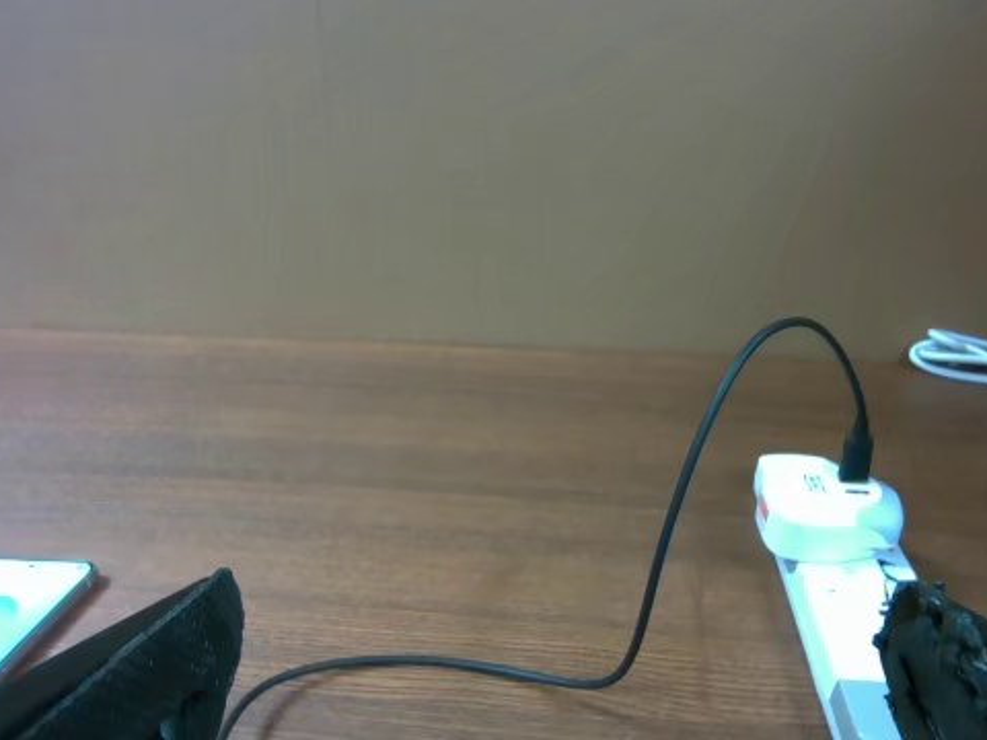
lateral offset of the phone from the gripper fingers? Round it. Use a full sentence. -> The side offset from the fingertips to the phone works out to 28 centimeters left.
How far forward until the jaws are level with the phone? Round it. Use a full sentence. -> The forward distance from the fingertips along the gripper's axis to the phone is 17 centimeters.
